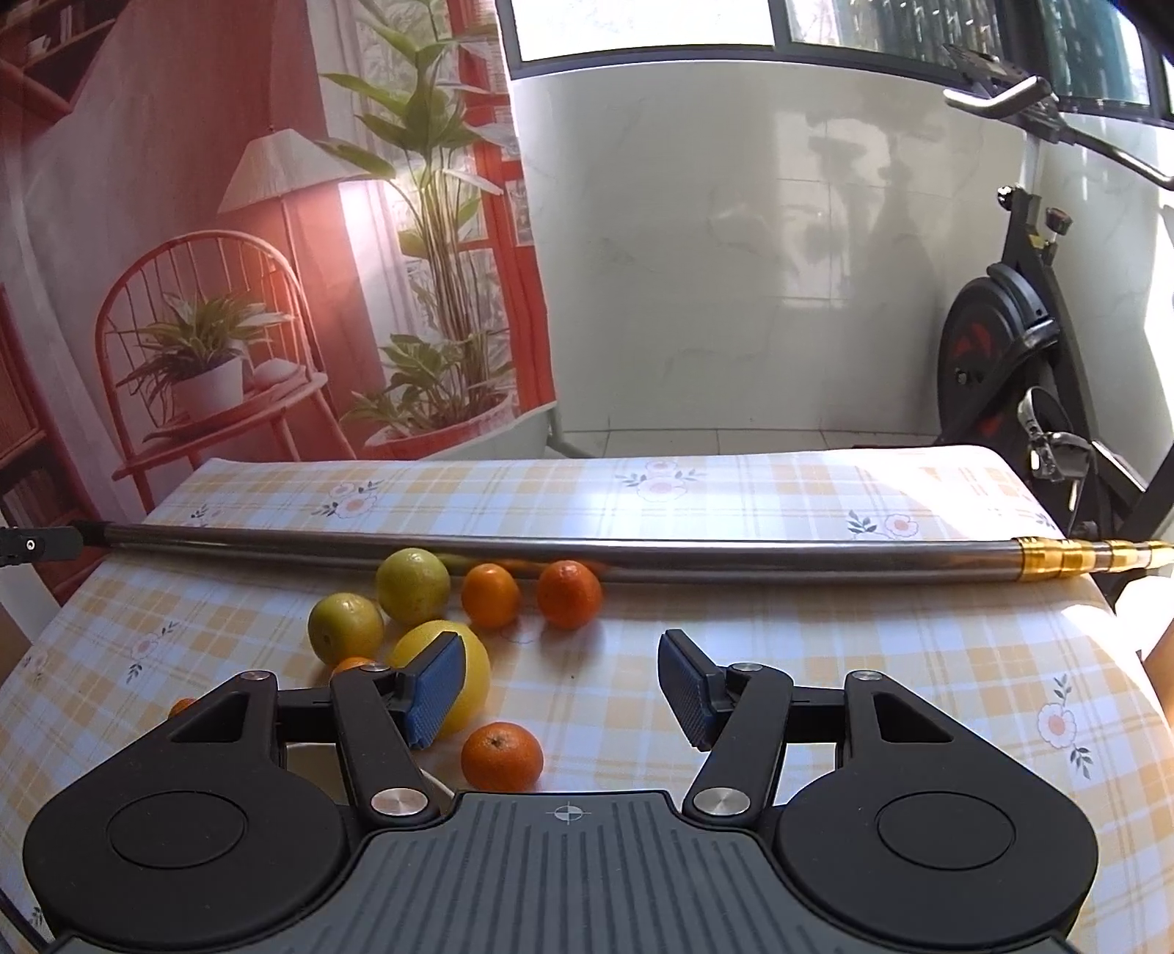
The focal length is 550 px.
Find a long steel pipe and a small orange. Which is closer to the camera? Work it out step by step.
Long steel pipe: pixel (1029, 558), depth ≈ 26.5 cm
Small orange: pixel (491, 597), depth ≈ 32.1 cm
Depths: 26.5 < 32.1
Closer to the camera: long steel pipe
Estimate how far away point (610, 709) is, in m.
0.28
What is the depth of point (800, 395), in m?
1.36
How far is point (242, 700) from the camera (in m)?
0.08
